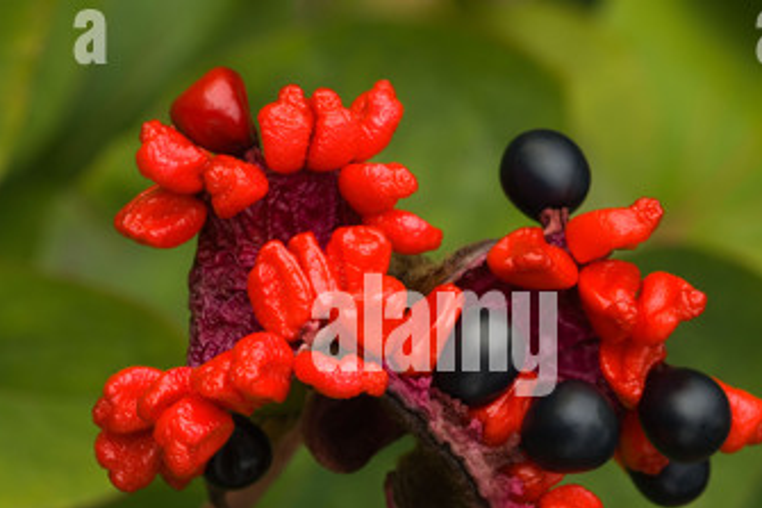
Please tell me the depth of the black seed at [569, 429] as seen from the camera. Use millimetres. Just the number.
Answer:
143
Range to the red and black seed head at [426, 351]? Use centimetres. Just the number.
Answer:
14.2
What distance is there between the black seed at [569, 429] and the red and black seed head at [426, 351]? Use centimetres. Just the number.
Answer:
1.2
